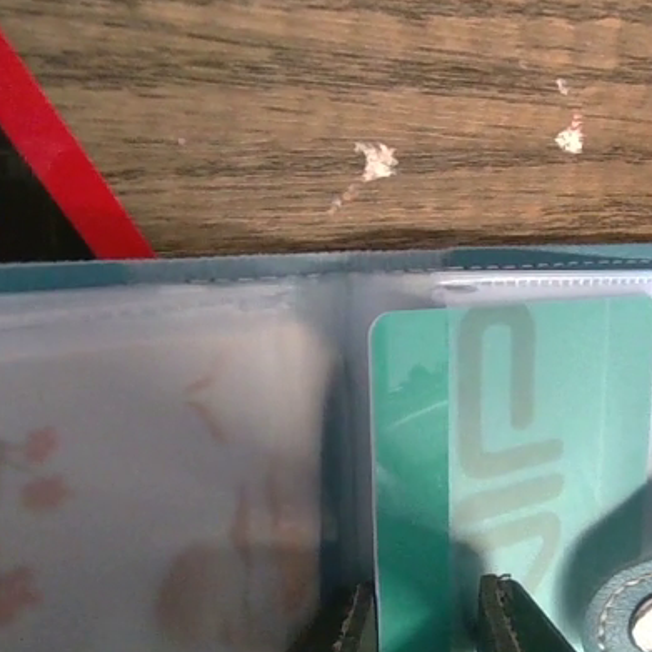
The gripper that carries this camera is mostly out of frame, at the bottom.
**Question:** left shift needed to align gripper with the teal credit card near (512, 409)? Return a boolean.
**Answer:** False

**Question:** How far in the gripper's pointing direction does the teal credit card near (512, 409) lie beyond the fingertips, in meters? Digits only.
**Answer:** 0.010

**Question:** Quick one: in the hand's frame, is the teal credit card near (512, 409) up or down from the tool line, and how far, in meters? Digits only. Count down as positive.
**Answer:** -0.029

